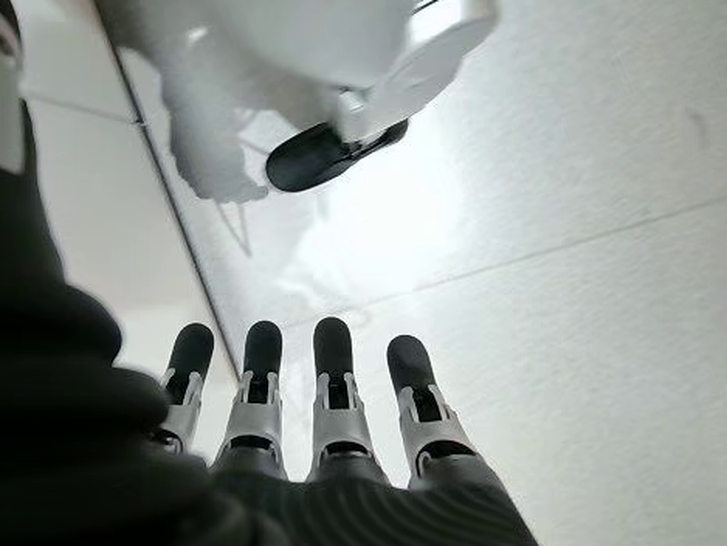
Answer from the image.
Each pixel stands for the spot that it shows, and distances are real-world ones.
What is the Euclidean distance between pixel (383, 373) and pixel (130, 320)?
372mm
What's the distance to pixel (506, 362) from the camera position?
669mm
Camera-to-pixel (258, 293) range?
610mm
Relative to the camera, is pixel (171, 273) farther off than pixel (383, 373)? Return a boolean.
False
